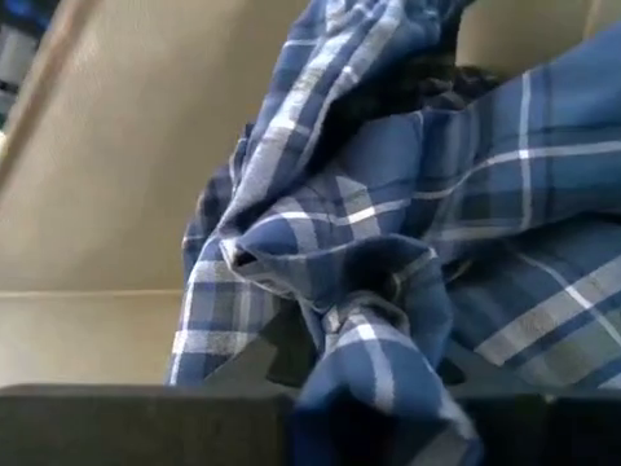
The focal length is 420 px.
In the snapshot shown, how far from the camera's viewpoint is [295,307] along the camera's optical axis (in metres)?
0.09

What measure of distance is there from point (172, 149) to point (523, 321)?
0.21 metres

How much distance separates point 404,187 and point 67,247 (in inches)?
9.10

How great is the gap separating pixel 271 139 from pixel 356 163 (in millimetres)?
19

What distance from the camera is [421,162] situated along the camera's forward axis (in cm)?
9.1

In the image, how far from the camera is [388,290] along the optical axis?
0.276 feet

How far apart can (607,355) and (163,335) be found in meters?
0.28

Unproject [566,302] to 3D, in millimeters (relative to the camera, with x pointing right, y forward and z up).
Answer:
(55, 92, -15)

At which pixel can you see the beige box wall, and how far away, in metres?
(93,168), 0.222 metres

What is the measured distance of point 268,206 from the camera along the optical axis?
0.297ft

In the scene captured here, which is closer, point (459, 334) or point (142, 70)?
point (459, 334)

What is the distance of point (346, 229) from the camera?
0.08 metres

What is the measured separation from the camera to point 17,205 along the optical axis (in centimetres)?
21.2

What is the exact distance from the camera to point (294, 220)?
0.273ft

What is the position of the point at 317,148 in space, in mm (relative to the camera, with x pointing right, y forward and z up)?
(1, 92, 18)

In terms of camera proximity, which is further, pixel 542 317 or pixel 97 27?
pixel 97 27

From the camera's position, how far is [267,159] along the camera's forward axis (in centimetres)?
8.9

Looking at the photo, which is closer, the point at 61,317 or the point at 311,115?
the point at 311,115
